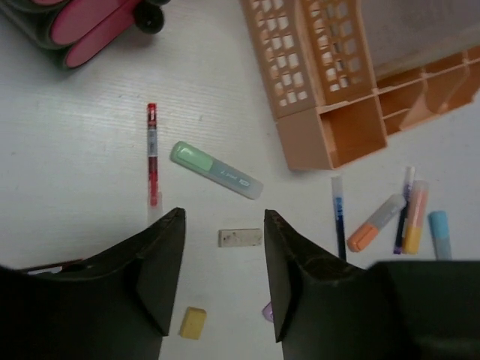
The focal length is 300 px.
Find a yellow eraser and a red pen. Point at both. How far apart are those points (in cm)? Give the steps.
Yellow eraser: at (196, 316), depth ≈ 34.5 cm
Red pen: at (152, 106), depth ≈ 32.1 cm
Offset in the image plane ≈ 24.5 cm
Depth offset = 34.5 − 32.1 = 2.4 cm
Distance = √(offset in the image plane² + depth offset²) = √(24.5² + 2.4²) = 24.6 cm
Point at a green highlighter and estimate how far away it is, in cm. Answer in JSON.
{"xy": [185, 155], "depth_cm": 33.0}
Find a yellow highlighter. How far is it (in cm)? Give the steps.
Pixel: (418, 199)
Opposite edges: (410, 253), (421, 181)
Size in the image = √((421 − 410)² + (253 − 181)²) = 73 px
Real size ≈ 11.8 cm
Depth = focal length × real size / size in the image = 300 × 11.8 / 73 = 48.5 cm
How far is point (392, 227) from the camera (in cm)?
46.3
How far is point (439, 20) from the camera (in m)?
0.305
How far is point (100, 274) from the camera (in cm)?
6.8
